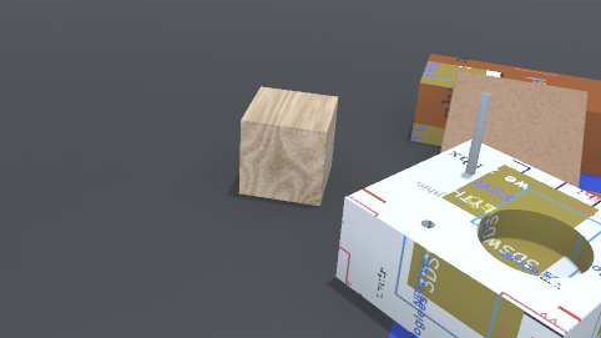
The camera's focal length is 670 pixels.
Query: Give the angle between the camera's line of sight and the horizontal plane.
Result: 31 degrees.
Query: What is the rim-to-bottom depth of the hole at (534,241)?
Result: 1.4 cm.
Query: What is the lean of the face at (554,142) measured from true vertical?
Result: 56 degrees.
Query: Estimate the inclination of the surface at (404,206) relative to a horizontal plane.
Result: 0 degrees.
